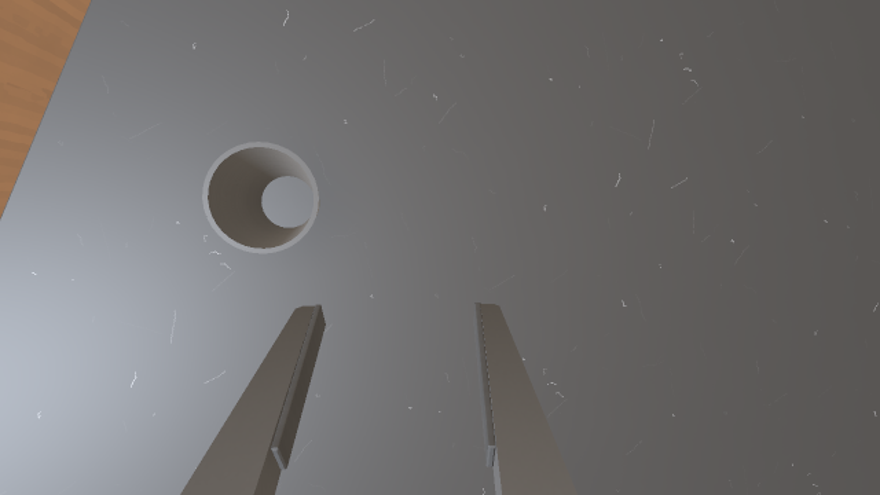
Is the surface at (x=743, y=73) right of the gripper or left of it? right
Is the cup right of the gripper or left of it? left
Is the surface at (x=531, y=289) right of the gripper or left of it? right
Is the surface at (x=46, y=336) right of the gripper or left of it? left
